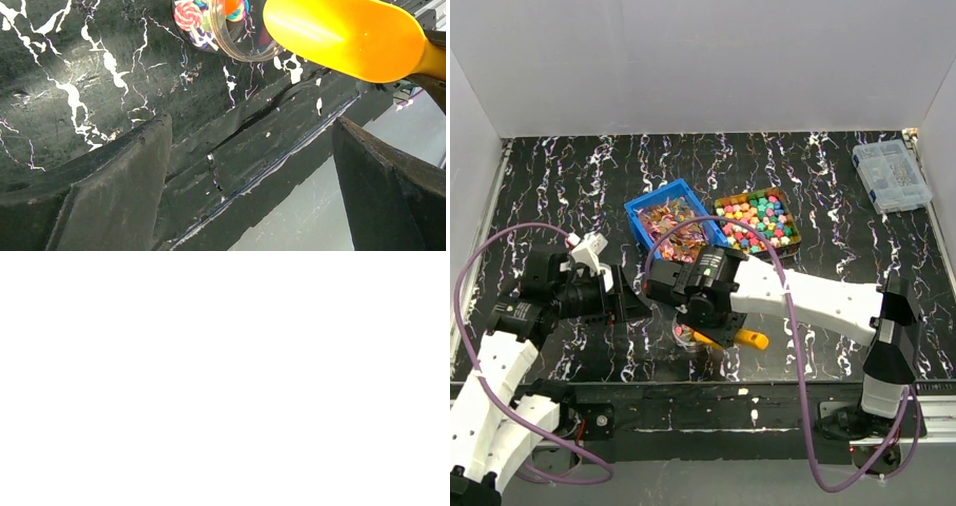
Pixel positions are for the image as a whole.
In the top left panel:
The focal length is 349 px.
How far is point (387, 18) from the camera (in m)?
0.26
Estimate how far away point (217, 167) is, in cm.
34.6
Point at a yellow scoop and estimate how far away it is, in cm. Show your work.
Position in the image: (340, 31)
Edge pixels: (264, 5), (427, 59)
Span in the image = √((427 - 264)² + (59 - 5)²) = 172 px
Actual span ≈ 12.5 cm
Depth = focal length · actual span / span in the image = 349 · 12.5 / 172 = 25.4 cm
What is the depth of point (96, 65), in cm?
24.5
